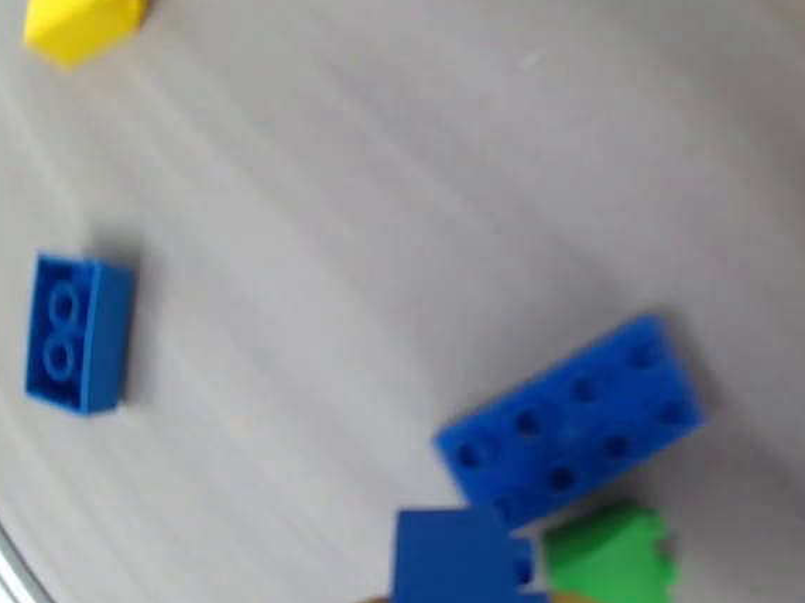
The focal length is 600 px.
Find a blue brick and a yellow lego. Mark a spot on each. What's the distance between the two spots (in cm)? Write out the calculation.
Blue brick: pixel (527, 454), depth ~ 14.4 cm
Yellow lego: pixel (88, 0), depth ~ 14.0 cm
Offset in the image plane ~ 20.2 cm
Depth offset = 14.4 - 14.0 = 0.4 cm
Total distance = sqrt(offset in the image plane**2 + depth offset**2) = sqrt(20.2**2 + 0.4**2) = 20.2 cm
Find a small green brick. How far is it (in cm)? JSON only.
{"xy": [606, 555], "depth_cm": 13.5}
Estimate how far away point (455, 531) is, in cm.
9.4
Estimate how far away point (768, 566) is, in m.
0.158
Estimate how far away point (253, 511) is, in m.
0.167
